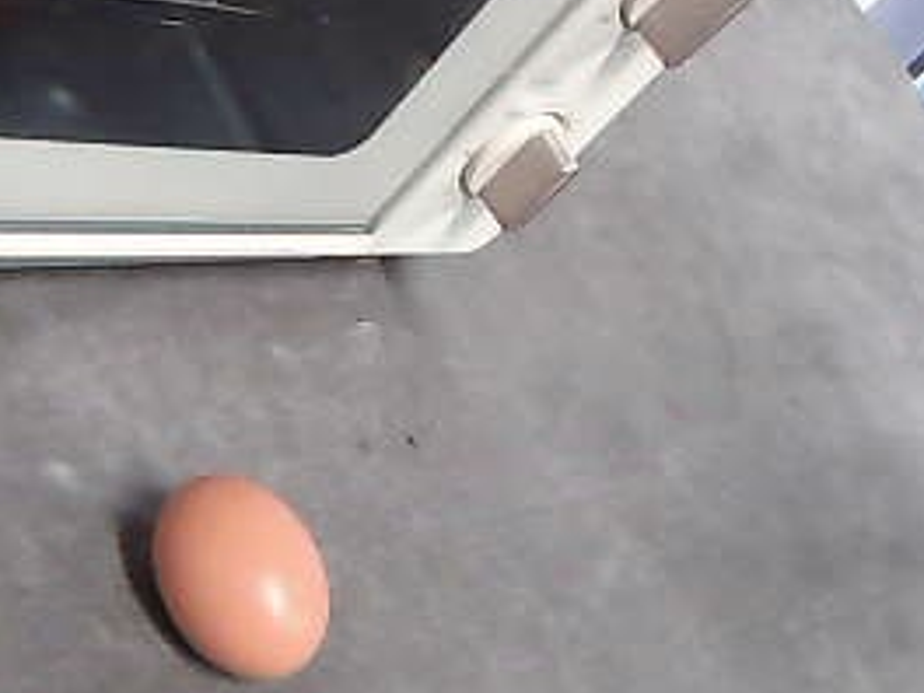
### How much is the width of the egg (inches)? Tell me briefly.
Roughly 1.8 inches.

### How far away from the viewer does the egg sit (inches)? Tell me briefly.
Maybe 16.7 inches.

